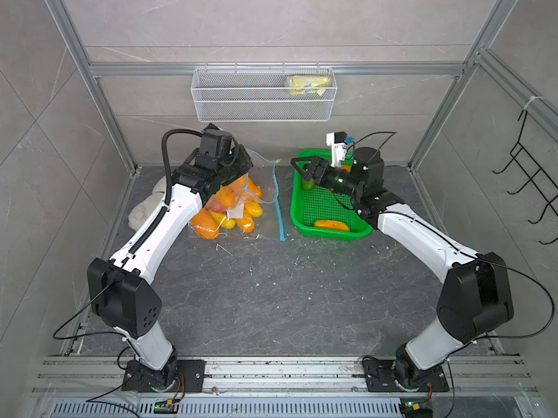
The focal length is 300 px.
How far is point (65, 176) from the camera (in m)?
0.85
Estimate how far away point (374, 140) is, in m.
1.18
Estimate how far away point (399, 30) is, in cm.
86.3
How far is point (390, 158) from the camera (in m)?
1.26
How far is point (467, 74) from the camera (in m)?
0.94
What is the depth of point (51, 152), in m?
0.80
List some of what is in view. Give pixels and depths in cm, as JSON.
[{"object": "yellow packet in wire basket", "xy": [295, 80], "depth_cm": 87.1}]
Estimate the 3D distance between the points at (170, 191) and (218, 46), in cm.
56.0
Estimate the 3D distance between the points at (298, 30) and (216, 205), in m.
0.59
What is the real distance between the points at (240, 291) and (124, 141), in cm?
73.5
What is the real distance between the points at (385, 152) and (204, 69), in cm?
80.1
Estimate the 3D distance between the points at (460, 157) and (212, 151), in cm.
89.1
